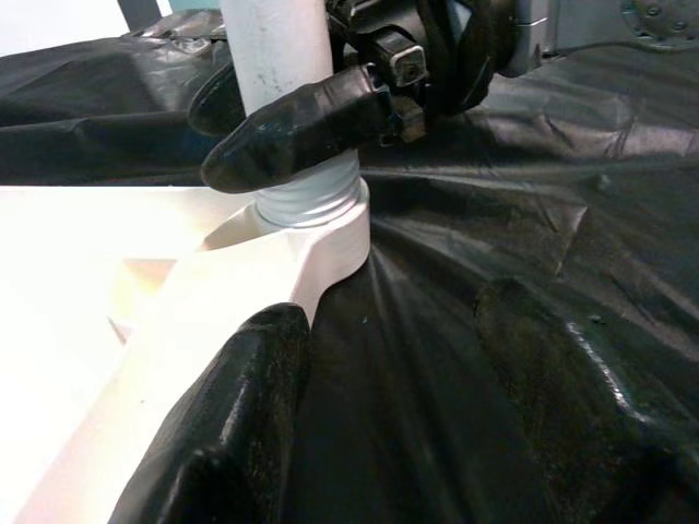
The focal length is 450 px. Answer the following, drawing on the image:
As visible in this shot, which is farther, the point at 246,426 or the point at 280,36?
the point at 280,36

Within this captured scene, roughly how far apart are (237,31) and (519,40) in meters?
0.105

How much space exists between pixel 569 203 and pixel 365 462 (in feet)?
0.550

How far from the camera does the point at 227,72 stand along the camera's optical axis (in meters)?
0.179

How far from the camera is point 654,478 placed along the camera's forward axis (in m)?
0.055

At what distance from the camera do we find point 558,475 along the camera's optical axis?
0.072m

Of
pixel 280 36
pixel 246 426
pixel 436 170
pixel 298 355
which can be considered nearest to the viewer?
pixel 246 426

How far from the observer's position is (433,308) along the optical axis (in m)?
0.197

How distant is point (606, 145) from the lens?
258 mm

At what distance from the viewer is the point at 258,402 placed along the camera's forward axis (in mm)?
66

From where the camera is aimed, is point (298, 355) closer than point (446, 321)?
Yes

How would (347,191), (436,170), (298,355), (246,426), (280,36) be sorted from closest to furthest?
(246,426)
(298,355)
(280,36)
(347,191)
(436,170)

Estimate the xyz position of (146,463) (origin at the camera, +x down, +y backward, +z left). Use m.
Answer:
(0.026, -0.058, 0.027)

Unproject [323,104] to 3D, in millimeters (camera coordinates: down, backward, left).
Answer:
(-51, -144, 10)

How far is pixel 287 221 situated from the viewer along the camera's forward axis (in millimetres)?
185

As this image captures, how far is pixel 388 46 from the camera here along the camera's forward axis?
14.5cm

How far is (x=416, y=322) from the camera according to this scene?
0.193 metres

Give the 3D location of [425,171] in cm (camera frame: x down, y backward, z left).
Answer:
(-5.2, -26.0, -4.1)

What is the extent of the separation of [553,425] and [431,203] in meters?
0.180

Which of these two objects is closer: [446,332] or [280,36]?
[280,36]

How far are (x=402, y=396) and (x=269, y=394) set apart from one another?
4.17 inches

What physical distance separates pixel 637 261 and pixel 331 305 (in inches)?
5.55
